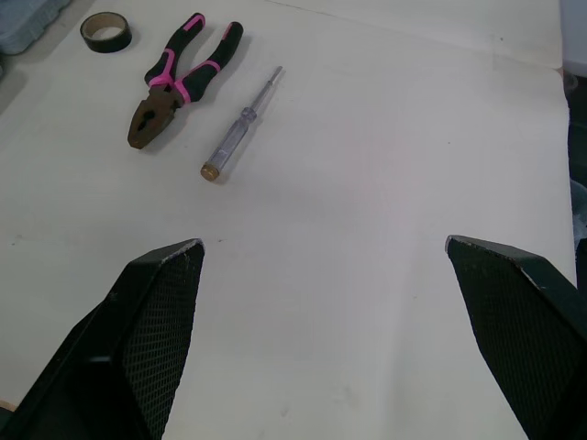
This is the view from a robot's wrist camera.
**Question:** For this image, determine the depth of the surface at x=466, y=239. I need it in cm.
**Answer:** around 9.7 centimetres

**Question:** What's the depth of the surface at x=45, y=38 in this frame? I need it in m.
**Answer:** around 0.321 metres

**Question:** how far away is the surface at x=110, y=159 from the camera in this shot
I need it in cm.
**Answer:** around 26.4 centimetres

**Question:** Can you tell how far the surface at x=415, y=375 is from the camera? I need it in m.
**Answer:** around 0.202 metres

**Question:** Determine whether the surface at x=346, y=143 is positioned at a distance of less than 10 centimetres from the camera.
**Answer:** nope

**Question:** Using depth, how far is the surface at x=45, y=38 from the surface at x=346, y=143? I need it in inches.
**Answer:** around 11.3 inches

